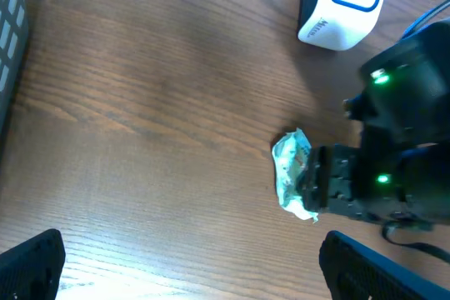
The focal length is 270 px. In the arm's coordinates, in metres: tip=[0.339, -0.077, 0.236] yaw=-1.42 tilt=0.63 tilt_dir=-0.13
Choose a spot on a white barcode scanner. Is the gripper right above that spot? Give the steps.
White barcode scanner: at (337, 21)
Spot straight below the gripper: (149, 206)
Error right in the picture ≈ 0.235 m
Error up in the picture ≈ 0.243 m
Picture right, in the arm's axes = (cos(yaw), sin(yaw)) = (cos(-1.42), sin(-1.42)) = (0.150, -0.989)
Picture up, in the arm's axes = (-sin(yaw), cos(yaw)) = (0.989, 0.150)
Move = error right × picture right + error up × picture up = 0.235 × (0.150, -0.989) + 0.243 × (0.989, 0.150) = (0.276, -0.196) m
Target = tip + move = (0.339, -0.077) + (0.276, -0.196) = (0.615, -0.273) m
Length of the move = √(0.276² + (-0.196)²) = 0.339 m
Lined up (within 0.02 m)? 0.339 ≥ 0.02, so no
